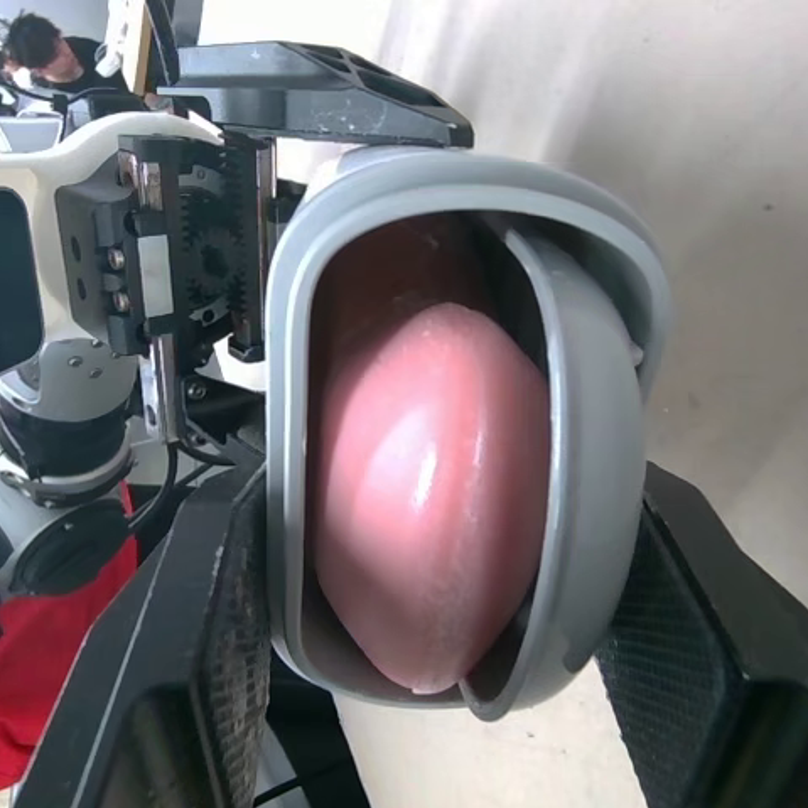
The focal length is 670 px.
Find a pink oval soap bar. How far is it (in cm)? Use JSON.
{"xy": [429, 481], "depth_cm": 6.1}
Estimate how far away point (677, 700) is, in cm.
6.4
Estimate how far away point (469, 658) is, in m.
0.07
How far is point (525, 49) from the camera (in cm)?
17.0
